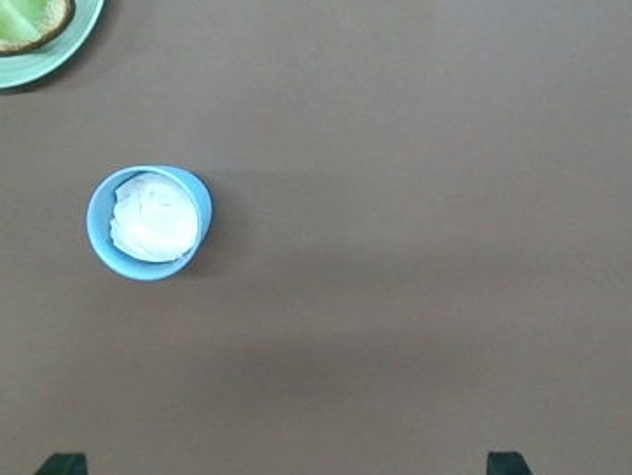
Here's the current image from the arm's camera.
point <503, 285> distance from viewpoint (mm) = 573
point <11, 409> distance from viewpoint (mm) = 603
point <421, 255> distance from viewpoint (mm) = 570
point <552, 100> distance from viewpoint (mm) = 544
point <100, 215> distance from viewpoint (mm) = 481
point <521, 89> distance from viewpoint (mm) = 543
